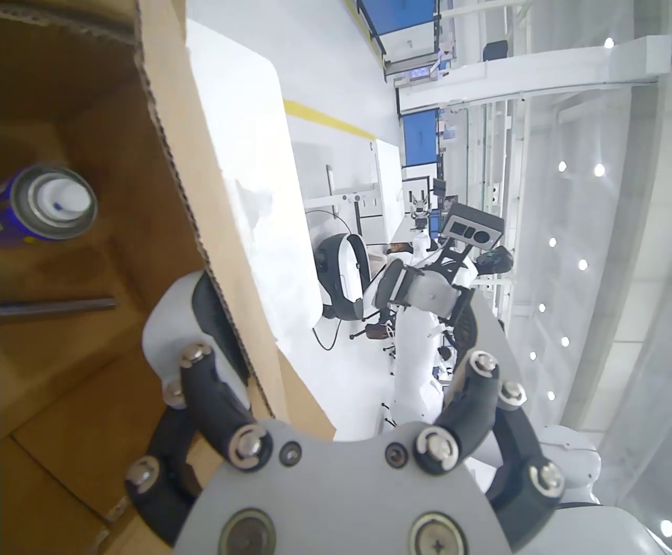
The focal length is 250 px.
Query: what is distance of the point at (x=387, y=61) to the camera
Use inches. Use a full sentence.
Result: From the viewpoint of this photo, the point at (x=387, y=61) is 177 in away.
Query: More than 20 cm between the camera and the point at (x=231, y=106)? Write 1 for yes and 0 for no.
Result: 1
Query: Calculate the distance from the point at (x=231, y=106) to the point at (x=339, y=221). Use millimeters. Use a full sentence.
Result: The distance separating the point at (x=231, y=106) and the point at (x=339, y=221) is roughly 2135 mm.
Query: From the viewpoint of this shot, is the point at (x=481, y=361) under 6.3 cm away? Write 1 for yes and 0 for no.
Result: 0
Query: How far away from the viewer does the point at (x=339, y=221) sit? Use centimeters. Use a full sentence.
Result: In camera coordinates, the point at (x=339, y=221) has a depth of 250 cm.
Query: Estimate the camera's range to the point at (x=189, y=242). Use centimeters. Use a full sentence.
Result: The point at (x=189, y=242) sits 21 cm from the camera.
